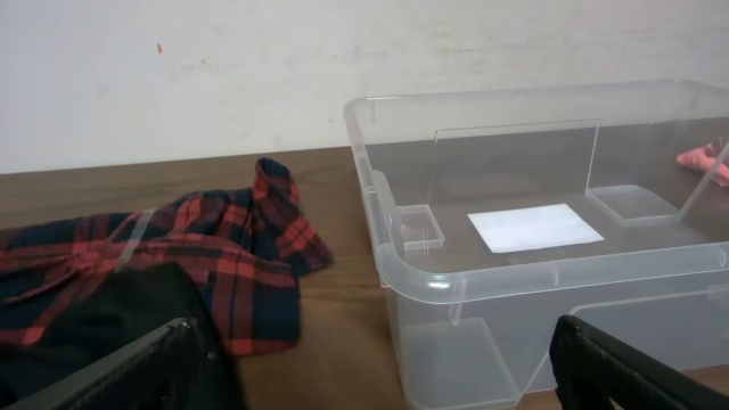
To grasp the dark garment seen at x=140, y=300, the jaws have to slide left.
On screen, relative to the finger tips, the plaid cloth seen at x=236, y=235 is higher.
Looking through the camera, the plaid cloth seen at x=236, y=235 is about 13.2 inches away.
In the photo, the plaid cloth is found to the left of the gripper.
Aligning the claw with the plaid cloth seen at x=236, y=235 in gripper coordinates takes 4.7 inches left and 3.9 inches down.
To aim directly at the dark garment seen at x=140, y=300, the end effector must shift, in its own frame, down.
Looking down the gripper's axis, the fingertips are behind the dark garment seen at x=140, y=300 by 5.0 inches.
